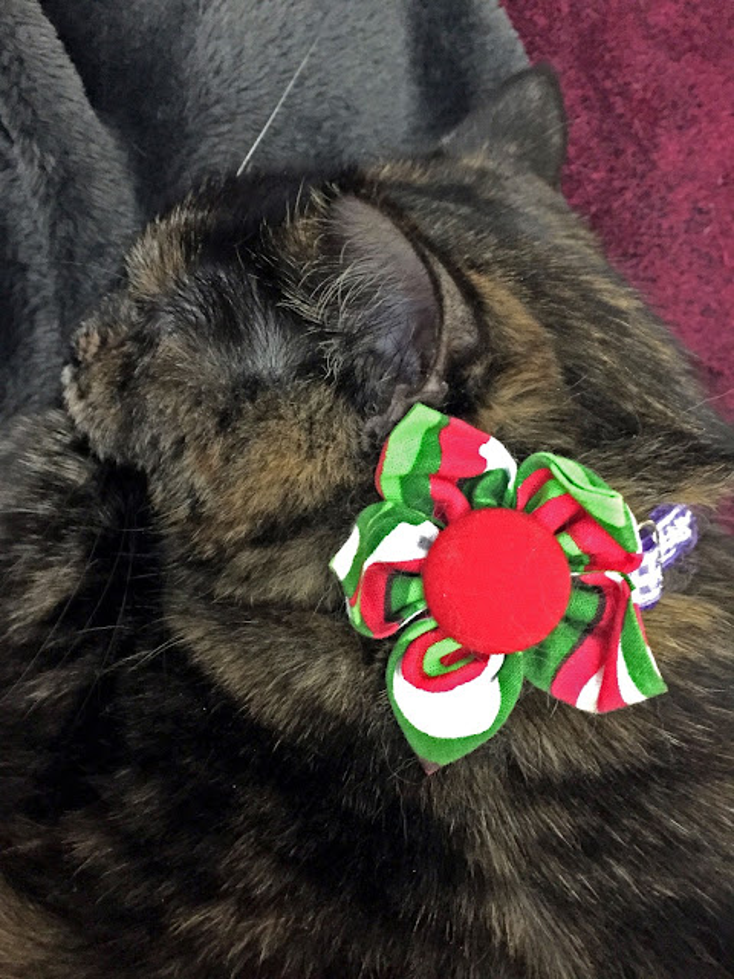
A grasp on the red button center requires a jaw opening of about 2.8 centimeters.
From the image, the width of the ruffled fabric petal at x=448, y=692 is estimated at 2.6 centimeters.
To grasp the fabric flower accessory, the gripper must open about 6.6 centimeters.
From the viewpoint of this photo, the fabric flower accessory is 27.1 centimeters away.
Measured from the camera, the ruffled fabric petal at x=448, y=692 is 28.3 centimeters away.
